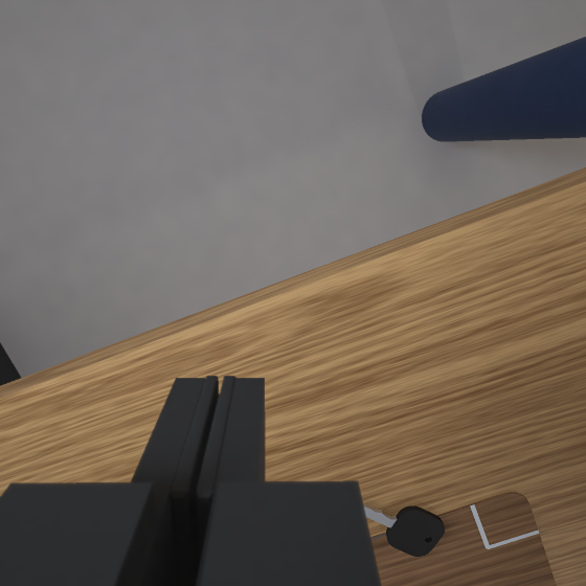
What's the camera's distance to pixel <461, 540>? Approximately 27.5 centimeters.
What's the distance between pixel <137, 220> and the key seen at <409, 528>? They're about 81.6 centimeters apart.
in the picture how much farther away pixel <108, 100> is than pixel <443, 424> 62.8 centimeters behind.
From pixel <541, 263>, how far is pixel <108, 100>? They're about 86.2 centimeters apart.
